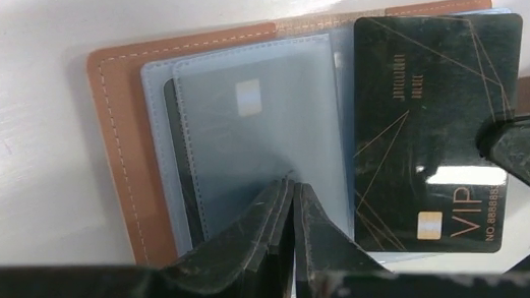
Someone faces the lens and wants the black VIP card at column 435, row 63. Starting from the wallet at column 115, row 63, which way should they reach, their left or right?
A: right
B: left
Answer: B
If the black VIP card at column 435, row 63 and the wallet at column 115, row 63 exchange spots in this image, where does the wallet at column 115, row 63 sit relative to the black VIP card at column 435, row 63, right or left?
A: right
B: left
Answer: A
